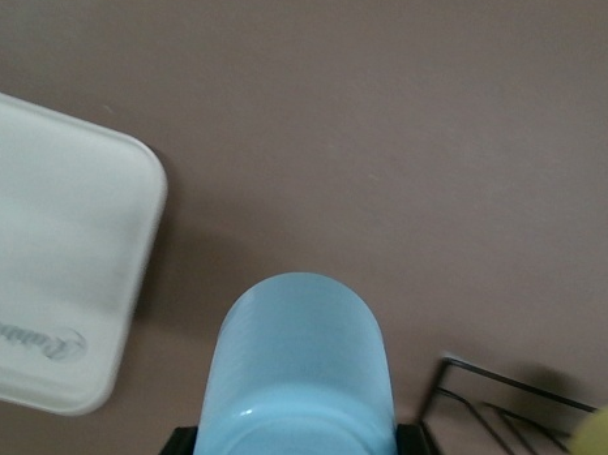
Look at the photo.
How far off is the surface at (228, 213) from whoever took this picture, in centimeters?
~39 centimeters

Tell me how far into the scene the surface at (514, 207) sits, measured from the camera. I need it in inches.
~15 inches

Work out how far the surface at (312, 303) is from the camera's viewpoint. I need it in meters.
~0.18 meters

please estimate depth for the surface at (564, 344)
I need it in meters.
~0.41 meters

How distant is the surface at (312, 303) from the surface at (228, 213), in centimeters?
~22 centimeters

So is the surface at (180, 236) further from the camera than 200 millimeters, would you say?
yes

